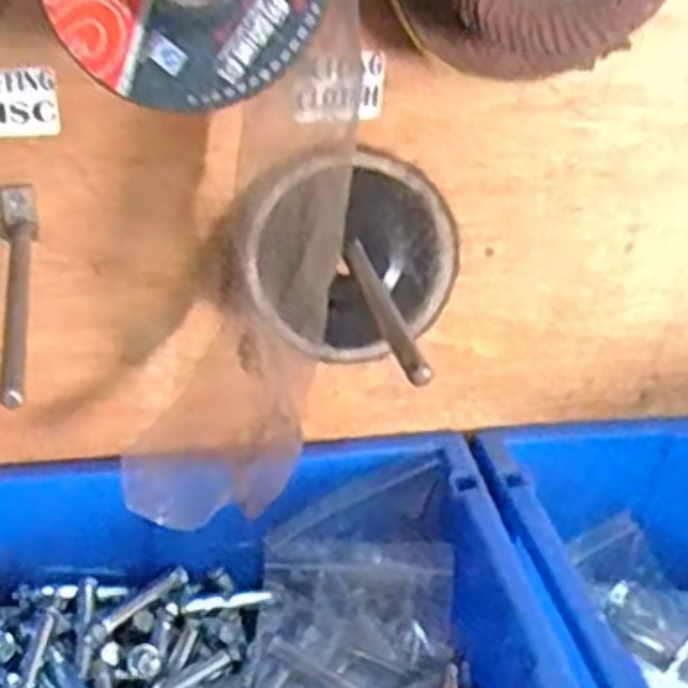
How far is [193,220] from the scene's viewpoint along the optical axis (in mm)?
495

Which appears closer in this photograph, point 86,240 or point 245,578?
point 86,240

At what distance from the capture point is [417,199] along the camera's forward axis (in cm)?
47.9

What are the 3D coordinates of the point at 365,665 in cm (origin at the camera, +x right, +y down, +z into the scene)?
(1.2, 18.2, 58.5)

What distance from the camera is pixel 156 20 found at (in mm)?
346

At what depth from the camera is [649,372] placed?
2.033ft

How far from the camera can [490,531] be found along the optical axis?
556 millimetres

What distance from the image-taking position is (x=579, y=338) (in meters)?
0.596

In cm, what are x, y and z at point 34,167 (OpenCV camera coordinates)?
(-14.1, -8.1, 46.6)

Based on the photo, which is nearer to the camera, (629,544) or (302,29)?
(302,29)

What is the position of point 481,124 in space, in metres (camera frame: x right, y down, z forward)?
(0.062, -0.101, 0.507)

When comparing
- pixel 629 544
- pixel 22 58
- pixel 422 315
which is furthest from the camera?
pixel 629 544

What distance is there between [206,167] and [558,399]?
0.254 metres

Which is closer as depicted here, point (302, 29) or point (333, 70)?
point (302, 29)

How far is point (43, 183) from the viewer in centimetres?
46.9

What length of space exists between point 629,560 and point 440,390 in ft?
0.608

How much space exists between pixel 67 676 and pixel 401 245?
0.966 ft

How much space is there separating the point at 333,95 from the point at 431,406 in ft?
0.660

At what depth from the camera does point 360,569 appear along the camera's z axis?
0.606 m

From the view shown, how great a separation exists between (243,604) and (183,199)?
23.9cm

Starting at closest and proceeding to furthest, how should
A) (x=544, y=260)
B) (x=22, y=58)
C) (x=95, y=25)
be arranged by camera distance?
(x=95, y=25) < (x=22, y=58) < (x=544, y=260)

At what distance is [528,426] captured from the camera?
0.619 meters

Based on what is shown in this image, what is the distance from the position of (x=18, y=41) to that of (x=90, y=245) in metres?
0.099
